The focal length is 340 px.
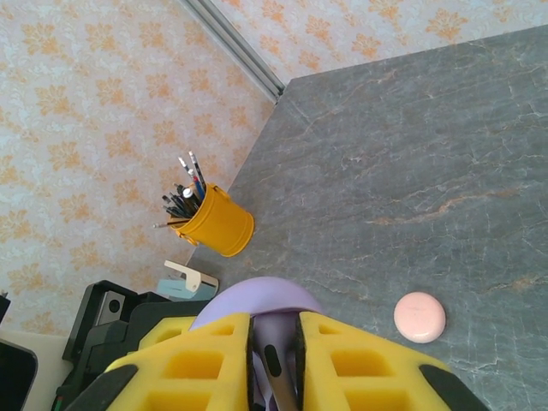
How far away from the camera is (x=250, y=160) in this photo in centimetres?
72.8

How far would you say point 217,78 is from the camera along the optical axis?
0.760m

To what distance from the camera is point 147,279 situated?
712mm

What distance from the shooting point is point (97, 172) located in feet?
2.051

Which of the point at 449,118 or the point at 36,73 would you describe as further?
the point at 36,73

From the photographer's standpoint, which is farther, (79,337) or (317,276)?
(317,276)

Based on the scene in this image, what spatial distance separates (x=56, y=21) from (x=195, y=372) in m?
0.689

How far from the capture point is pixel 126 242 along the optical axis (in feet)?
2.217

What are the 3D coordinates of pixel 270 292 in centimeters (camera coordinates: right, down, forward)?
(-0.2, 2.6, 9.8)

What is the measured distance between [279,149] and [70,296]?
48.7 cm

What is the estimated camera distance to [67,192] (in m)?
0.598

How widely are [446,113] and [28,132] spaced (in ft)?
2.142

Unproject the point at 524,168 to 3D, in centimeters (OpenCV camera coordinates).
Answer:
(26.4, -3.7, 35.5)

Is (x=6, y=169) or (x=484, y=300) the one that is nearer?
(x=484, y=300)

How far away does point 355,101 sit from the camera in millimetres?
597

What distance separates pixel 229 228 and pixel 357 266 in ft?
0.762

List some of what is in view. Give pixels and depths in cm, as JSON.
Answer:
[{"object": "yellow pen cup", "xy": [218, 225], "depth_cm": 55.0}, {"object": "shut pale pink case", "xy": [420, 318], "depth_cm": 32.7}, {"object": "case lid", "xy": [257, 296], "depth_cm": 9.7}]

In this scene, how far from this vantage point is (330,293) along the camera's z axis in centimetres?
43.3
